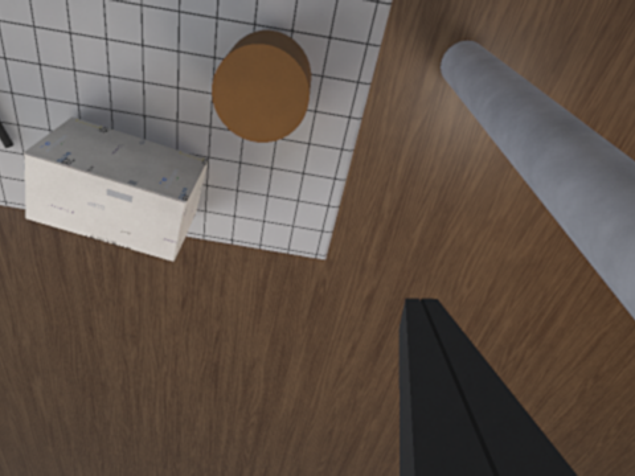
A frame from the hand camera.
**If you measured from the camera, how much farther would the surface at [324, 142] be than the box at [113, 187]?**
4 cm.

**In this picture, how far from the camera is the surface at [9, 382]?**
163 cm.

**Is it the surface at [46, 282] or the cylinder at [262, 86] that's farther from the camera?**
The surface at [46, 282].

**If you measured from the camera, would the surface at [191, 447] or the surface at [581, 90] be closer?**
The surface at [581, 90].

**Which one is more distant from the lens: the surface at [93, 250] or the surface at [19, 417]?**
The surface at [19, 417].

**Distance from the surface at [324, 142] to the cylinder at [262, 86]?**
6 cm.

